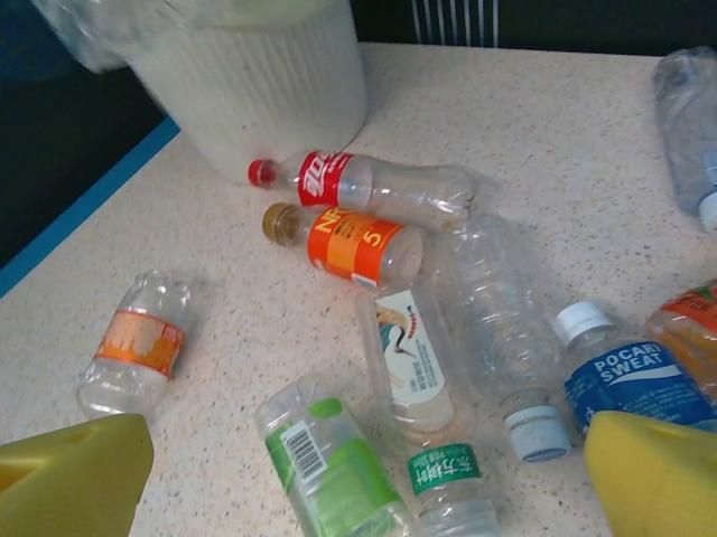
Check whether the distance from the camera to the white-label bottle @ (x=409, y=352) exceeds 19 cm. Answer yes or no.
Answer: Yes
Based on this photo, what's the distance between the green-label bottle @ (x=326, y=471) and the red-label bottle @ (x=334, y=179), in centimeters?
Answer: Roughly 24.2 cm in a straight line.
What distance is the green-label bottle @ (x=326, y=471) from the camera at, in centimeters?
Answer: The depth is 24.1 cm.
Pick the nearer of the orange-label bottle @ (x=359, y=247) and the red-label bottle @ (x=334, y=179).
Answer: That would be the orange-label bottle.
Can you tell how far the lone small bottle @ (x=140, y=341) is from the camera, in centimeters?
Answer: About 34.4 cm from the camera.
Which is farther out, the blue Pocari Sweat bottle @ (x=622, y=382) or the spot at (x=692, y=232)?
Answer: The spot at (x=692, y=232) sits farther back.
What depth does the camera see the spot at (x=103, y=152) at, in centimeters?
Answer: The spot at (x=103, y=152) sits about 63.5 cm away.
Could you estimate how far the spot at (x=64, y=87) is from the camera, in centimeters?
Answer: Estimated at 57.0 cm.
